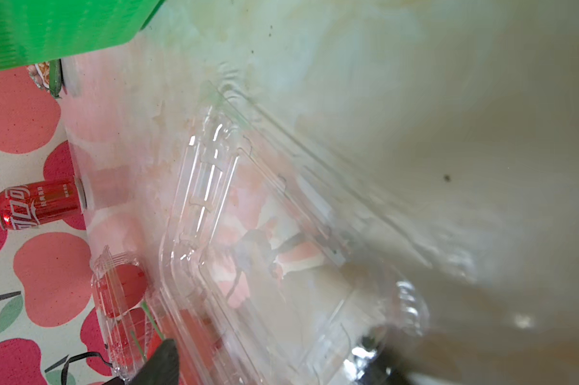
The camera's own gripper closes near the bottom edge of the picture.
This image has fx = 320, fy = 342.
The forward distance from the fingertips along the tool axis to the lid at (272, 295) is 33 millimetres.
